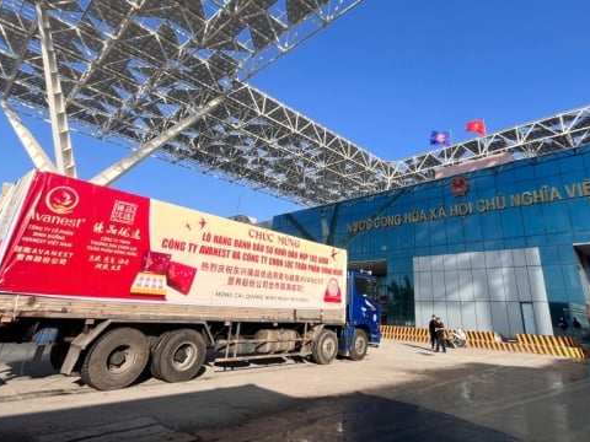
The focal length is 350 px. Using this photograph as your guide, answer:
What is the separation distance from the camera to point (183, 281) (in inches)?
358

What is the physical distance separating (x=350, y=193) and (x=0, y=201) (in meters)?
44.0

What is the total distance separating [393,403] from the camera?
727 cm

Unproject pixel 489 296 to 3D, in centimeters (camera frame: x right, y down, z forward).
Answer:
(1498, 580, 2595)

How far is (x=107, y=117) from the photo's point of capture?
31057mm

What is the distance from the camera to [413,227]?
32371 millimetres

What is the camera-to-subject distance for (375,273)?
40.1 m

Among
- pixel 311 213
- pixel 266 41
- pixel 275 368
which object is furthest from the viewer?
pixel 311 213

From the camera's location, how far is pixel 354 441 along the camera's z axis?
5036mm

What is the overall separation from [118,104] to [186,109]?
5438mm

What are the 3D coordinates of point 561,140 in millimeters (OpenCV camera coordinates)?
(27529, -8323, 34571)

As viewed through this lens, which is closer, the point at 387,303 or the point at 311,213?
the point at 387,303

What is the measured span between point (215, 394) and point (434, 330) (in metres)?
15.5

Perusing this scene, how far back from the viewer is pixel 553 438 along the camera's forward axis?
5203 millimetres

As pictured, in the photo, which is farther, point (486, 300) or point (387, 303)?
point (387, 303)

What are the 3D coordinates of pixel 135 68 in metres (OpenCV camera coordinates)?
(-10.91, -10.55, 24.56)

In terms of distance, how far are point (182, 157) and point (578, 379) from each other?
36857mm

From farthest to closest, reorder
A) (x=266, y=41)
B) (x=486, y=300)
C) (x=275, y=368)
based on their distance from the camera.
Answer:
(x=486, y=300)
(x=266, y=41)
(x=275, y=368)

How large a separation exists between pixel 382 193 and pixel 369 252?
639 centimetres

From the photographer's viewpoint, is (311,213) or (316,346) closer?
(316,346)

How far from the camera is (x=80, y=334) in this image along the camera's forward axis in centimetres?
758

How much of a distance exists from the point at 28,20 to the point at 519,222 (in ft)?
116

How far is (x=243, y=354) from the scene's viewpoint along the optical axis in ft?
38.5
